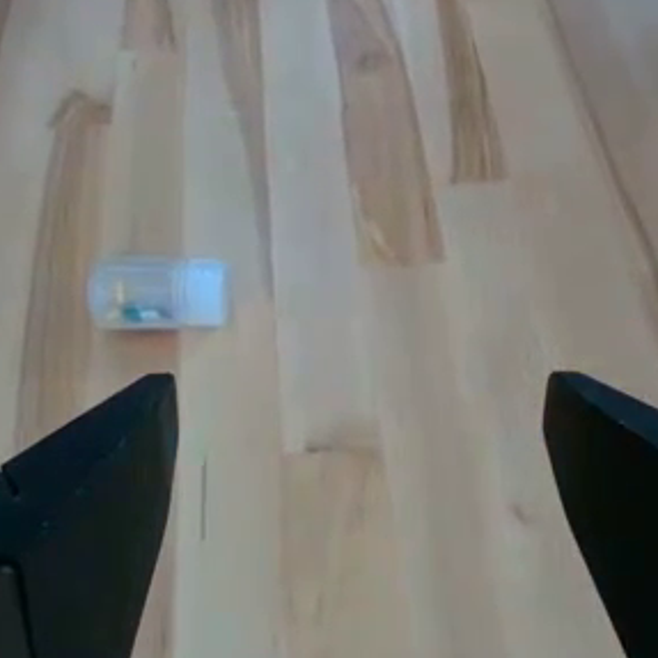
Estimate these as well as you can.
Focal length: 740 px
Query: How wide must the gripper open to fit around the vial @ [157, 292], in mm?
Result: 33 millimeters
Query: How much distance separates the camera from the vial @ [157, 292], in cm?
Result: 34.5 centimeters
